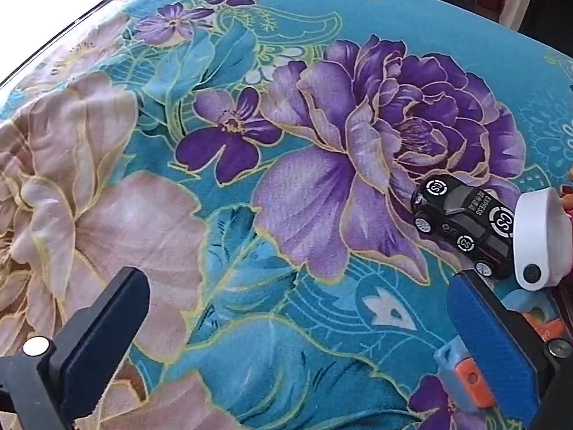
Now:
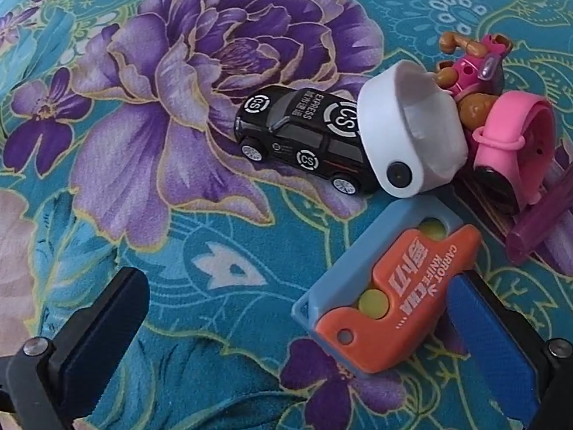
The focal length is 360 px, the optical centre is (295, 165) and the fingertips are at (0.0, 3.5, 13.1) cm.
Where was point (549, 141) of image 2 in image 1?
out of view
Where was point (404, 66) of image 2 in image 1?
[552, 193]
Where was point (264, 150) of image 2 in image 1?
[434, 225]
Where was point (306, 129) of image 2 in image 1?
[475, 221]
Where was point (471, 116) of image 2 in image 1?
out of view
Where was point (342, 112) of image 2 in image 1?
[502, 215]
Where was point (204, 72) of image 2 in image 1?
[387, 140]
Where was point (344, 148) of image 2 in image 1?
[496, 243]
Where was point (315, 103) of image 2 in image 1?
[484, 203]
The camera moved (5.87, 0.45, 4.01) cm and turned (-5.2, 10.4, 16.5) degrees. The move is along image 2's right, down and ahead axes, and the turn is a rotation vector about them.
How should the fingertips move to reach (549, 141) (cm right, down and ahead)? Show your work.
In image 1: out of view, so can't triangulate
Estimated depth ≈ 14.2 cm
Right of the camera ≈ 12.2 cm
Down from the camera ≈ -1.2 cm
Offset = (right, down, depth) − fingertips = (12.2, -1.2, 14.2) − (0.0, 3.5, 13.1) = (12.2, -4.7, 1.1) cm
Between the fingers? no
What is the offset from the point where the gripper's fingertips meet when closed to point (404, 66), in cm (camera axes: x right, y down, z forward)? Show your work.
In image 1: (552, 193)
Lens distortion: too large to triangulate
Estimated depth ≈ 13.6 cm
Right of the camera ≈ 4.4 cm
Down from the camera ≈ -4.0 cm
Offset = (right, down, depth) − fingertips = (4.4, -4.0, 13.6) − (0.0, 3.5, 13.1) = (4.4, -7.5, 0.5) cm
Between the fingers? no
